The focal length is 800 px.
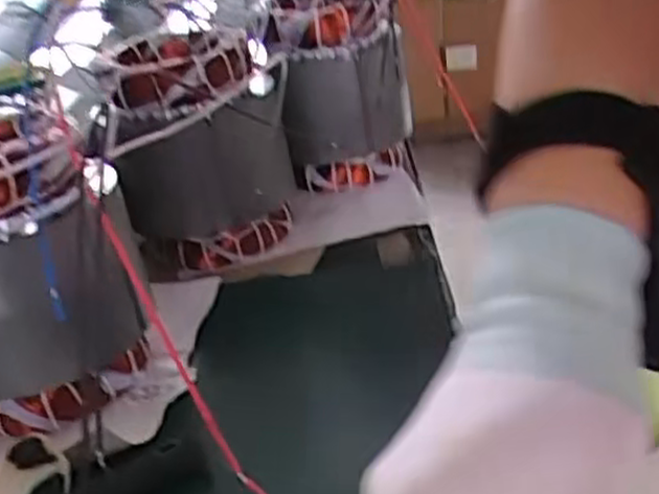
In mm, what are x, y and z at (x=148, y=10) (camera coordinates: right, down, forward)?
(-246, -322, 1160)

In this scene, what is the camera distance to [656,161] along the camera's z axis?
274 mm

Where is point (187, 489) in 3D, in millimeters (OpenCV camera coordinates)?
(-81, 141, 462)

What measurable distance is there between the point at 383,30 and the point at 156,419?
0.492 meters

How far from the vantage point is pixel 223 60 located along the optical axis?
2.306 ft

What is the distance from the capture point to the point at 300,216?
83.2 centimetres

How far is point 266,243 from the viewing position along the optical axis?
2.528 ft

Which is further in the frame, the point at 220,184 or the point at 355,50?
the point at 355,50

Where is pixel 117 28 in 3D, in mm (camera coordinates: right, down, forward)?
(-296, -305, 1193)

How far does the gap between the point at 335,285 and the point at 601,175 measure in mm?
441

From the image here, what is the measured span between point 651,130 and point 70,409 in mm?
416

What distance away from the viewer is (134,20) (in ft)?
3.871

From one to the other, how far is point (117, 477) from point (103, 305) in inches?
5.33

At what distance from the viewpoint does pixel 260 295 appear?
2.202ft

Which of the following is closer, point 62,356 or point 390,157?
point 62,356

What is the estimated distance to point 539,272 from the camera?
0.239 m

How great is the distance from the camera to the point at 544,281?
236 millimetres

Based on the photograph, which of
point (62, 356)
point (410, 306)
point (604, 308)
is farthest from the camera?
point (410, 306)

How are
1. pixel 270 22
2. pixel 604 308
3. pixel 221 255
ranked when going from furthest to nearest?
pixel 270 22 → pixel 221 255 → pixel 604 308

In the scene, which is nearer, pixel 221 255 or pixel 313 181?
pixel 221 255

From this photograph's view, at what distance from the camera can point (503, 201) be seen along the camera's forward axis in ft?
0.872

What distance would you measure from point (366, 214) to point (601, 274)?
1.976 feet

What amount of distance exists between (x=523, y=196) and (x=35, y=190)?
33.1cm
